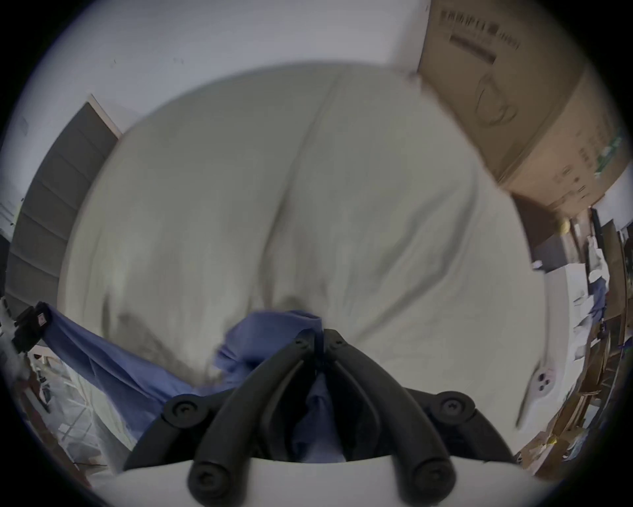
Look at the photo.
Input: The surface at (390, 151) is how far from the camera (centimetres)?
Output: 26.5
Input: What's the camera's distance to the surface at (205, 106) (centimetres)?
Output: 37.9
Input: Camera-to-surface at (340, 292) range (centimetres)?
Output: 20.1
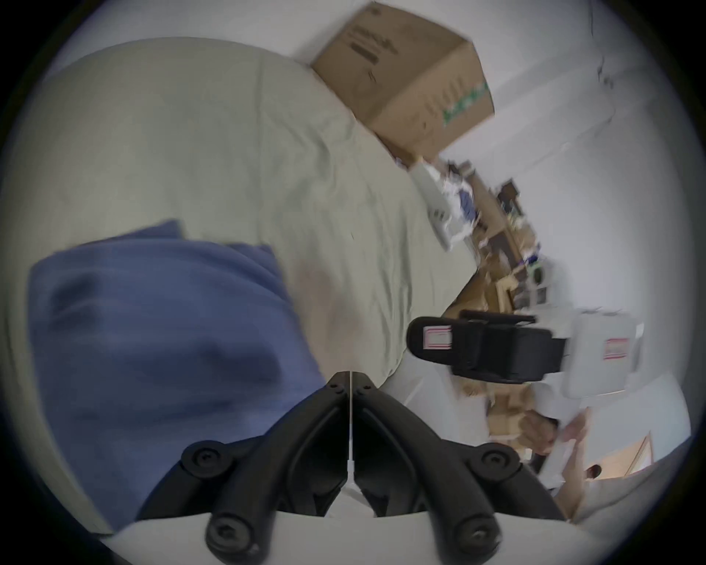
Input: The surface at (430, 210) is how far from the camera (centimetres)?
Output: 62.6
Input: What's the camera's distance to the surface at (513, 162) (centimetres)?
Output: 184.6
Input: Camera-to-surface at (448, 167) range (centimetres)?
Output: 118.6
